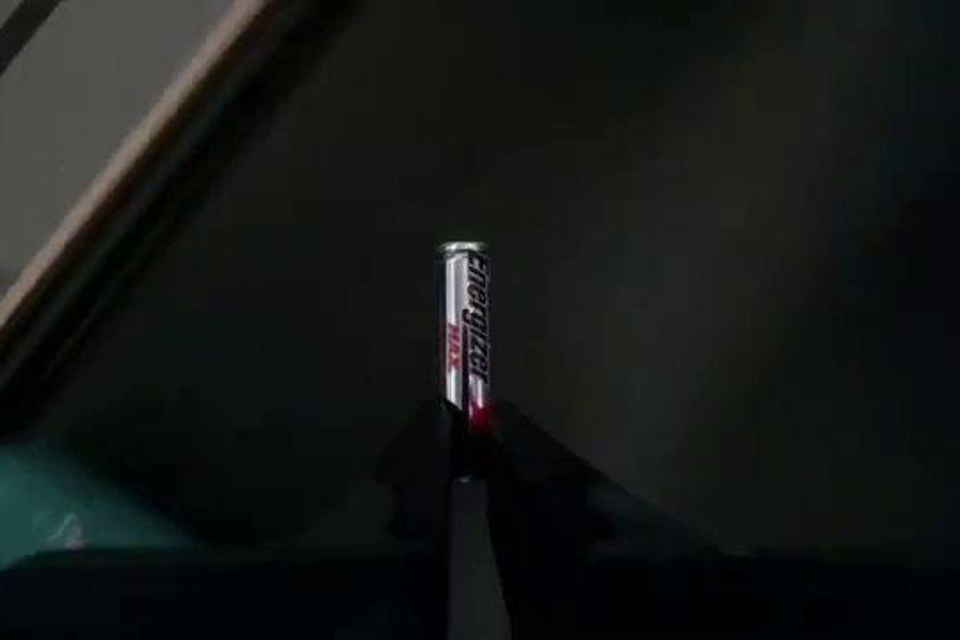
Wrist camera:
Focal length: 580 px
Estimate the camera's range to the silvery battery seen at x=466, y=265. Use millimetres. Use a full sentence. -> From the viewpoint of this photo, the silvery battery seen at x=466, y=265 is 104 mm away.
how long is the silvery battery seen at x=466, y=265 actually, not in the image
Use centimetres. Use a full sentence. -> The physical length of the silvery battery seen at x=466, y=265 comes to roughly 3.3 cm.
